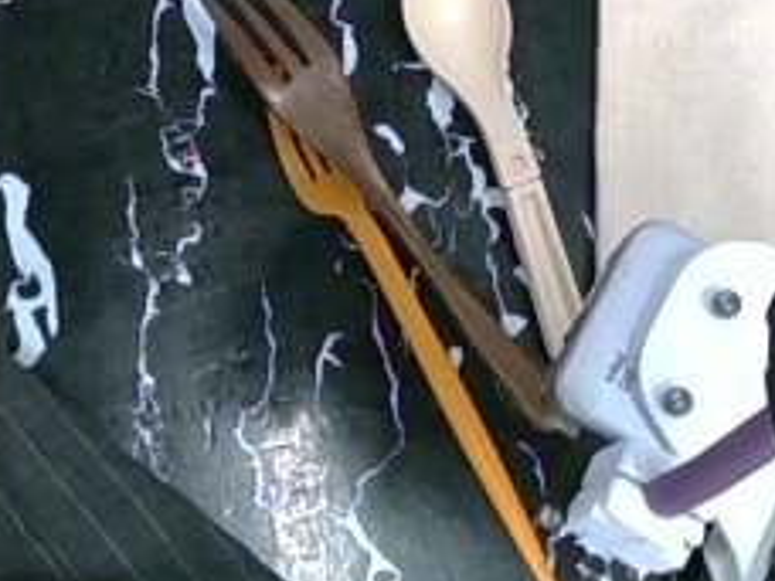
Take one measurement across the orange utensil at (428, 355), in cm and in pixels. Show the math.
Physical span ≈ 14.6 cm
Endpoints: (285, 124), (543, 540)
Apparent span = sqrt((543 - 285)^2 + (540 - 124)^2) = 490 px
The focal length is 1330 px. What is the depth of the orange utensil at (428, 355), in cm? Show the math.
Distance from the camera = focal length * physical span / apparent span = 1330 * 14.6 / 490 = 39.6 cm
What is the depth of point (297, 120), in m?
0.370
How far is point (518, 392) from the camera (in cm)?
39.3
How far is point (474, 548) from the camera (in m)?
0.390
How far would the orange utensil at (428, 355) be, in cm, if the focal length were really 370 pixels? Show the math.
Distance from the camera = focal length * physical span / apparent span = 370 * 14.6 / 490 = 11.0 cm
